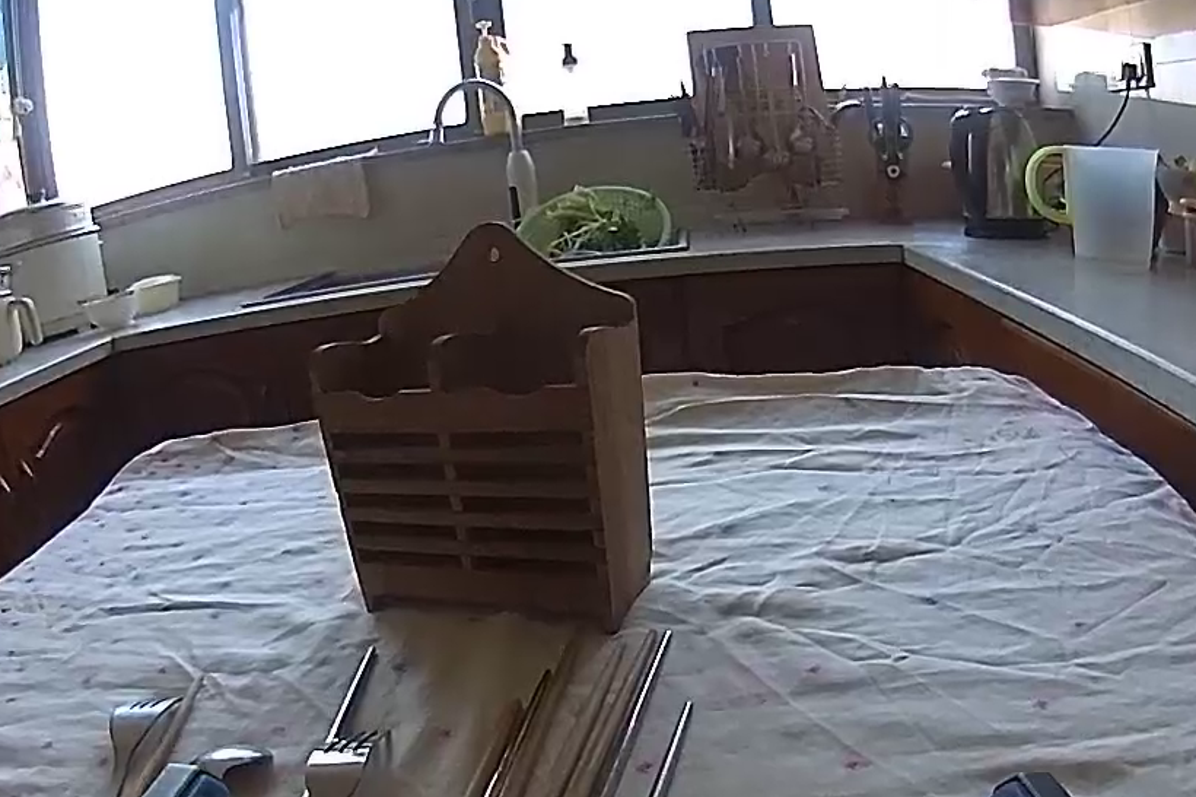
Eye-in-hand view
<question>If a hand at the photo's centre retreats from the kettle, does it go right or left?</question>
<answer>Left.</answer>
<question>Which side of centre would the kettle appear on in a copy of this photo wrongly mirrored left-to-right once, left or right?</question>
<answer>Left.</answer>
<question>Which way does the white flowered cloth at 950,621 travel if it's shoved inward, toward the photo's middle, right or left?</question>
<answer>Left.</answer>
